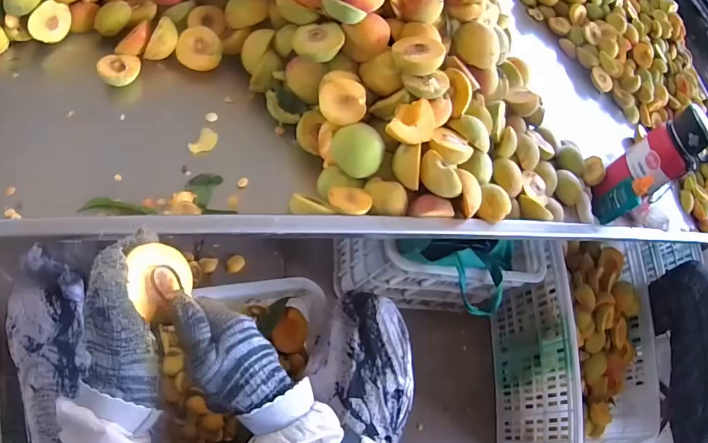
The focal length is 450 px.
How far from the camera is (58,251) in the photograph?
519 mm

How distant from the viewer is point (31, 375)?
36.8cm

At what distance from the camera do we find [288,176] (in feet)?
1.87

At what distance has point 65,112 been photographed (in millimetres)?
493

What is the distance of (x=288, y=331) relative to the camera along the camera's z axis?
2.166 feet

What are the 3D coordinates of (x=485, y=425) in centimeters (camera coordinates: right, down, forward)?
(33.9, 45.9, 96.4)

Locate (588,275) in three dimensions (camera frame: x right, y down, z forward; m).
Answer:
(0.575, 0.111, 0.978)

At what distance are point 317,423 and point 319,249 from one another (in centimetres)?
65.8

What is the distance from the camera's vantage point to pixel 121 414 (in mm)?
280

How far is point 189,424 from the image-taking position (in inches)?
22.77

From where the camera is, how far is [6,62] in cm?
50.0

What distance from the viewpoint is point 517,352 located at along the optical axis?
1.01m

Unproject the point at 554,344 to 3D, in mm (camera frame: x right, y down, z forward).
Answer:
(454, 246, 895)
